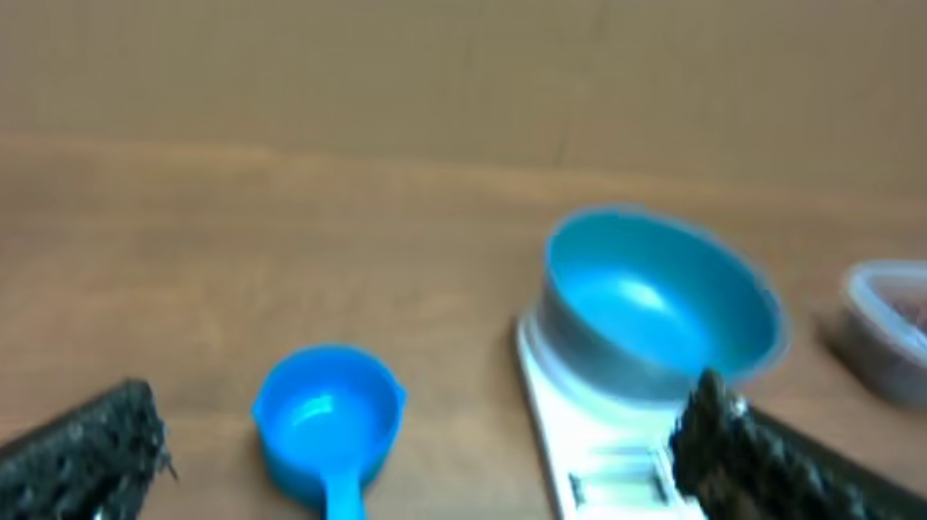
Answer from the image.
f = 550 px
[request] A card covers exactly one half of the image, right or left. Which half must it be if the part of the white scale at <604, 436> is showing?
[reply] left
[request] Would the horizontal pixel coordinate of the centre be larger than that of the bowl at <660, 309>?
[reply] no
